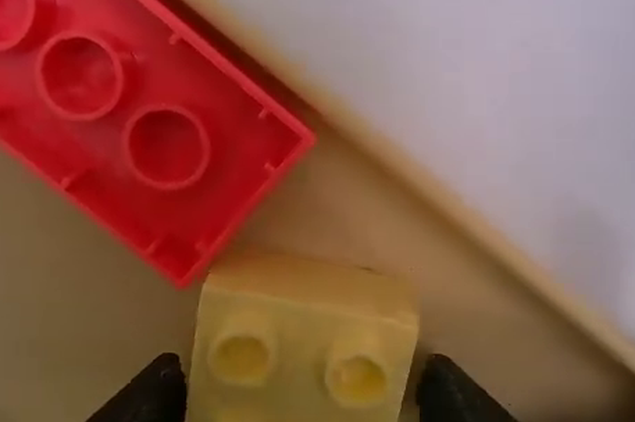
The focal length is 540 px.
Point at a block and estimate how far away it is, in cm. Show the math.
Position in the image: (306, 342)
Endpoints: (190, 371), (401, 403)
Size in the image = sqrt((401 - 190)**2 + (403 - 371)**2) = 213 px
Actual size ~ 3.2 cm
Depth = focal length * actual size / size in the image = 540 * 3.2 / 213 = 8.1 cm
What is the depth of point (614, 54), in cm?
9.0
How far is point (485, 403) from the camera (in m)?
0.073
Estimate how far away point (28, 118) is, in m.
0.083
